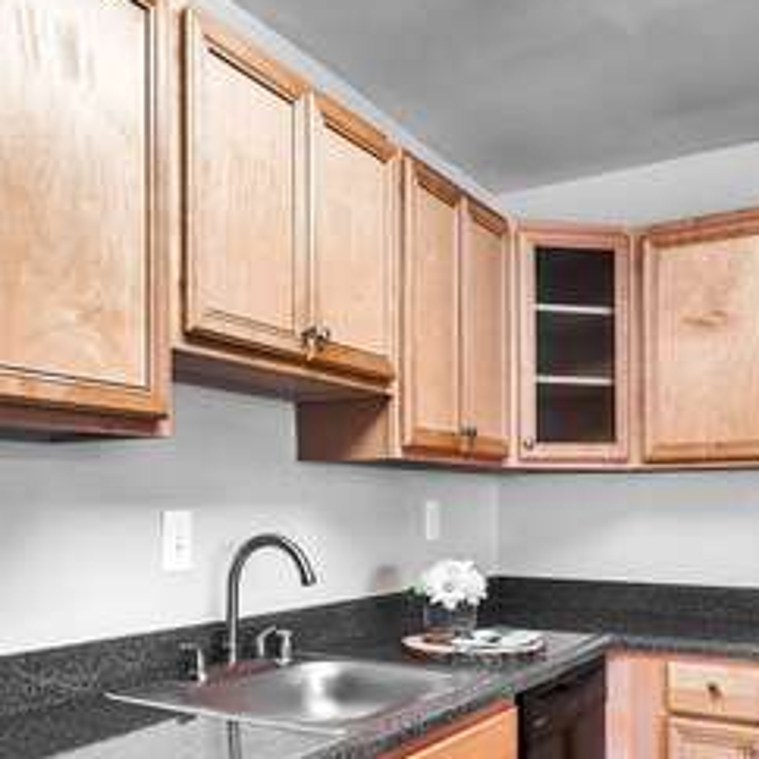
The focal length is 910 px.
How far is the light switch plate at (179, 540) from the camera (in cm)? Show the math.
Opposite edges: (177, 509), (175, 572)
Actual size: about 13.9 cm
Size in the image = sqrt((177 - 175)^2 + (572 - 509)^2) = 63 px
Depth = focal length * actual size / size in the image = 910 * 13.9 / 63 = 200.8 cm
